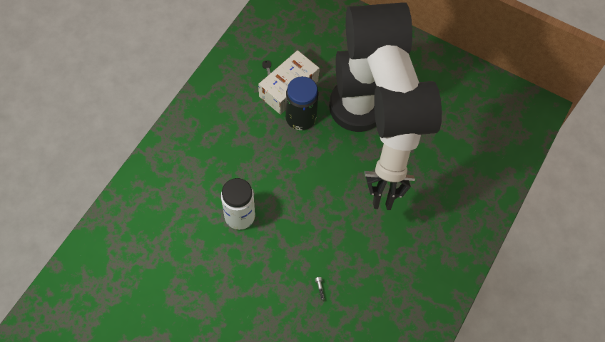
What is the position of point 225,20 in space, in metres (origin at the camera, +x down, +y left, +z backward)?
(-0.584, 0.297, -2.950)

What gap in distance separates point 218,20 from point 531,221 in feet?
4.543

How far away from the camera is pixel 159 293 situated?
1599mm

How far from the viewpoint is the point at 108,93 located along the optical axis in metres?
2.795

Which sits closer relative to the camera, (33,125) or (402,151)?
(402,151)

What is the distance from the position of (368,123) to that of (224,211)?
39.7 cm

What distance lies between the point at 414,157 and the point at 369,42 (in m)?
0.417

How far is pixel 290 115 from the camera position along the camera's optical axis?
5.665ft

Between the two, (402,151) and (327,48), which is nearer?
(402,151)

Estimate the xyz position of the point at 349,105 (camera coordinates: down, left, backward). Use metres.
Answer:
(-0.149, -0.106, -1.738)

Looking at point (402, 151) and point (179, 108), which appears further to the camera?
point (179, 108)

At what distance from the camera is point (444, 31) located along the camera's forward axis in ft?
6.129

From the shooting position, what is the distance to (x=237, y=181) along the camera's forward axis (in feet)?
5.136

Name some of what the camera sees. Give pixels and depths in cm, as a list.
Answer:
- box (282, 78): 176.7 cm

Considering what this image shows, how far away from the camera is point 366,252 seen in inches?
65.02

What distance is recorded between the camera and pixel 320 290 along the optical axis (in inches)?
63.02

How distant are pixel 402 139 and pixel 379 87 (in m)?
0.109

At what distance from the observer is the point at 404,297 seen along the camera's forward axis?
161.1 cm
